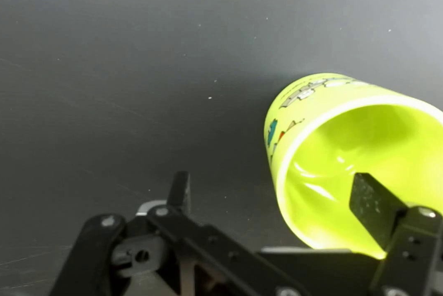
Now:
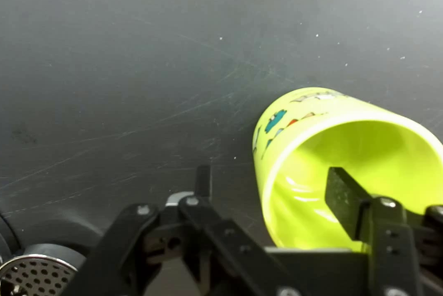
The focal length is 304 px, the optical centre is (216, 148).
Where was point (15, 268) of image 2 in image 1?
out of view
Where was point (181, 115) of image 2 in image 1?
hidden
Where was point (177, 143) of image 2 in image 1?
hidden
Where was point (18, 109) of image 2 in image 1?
out of view
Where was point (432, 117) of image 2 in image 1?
hidden
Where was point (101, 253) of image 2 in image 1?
on the gripper
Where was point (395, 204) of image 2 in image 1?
on the gripper
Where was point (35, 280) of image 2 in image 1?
out of view
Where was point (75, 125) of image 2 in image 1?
[29, 236]
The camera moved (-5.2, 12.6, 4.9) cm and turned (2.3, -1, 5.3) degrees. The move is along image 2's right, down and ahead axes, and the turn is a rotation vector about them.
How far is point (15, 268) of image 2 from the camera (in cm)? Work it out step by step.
Same point in image 1: out of view, so can't triangulate
Depth ≈ 24.0 cm
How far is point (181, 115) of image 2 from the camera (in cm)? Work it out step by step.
Same point in image 1: hidden, so can't triangulate
Depth ≈ 22.4 cm
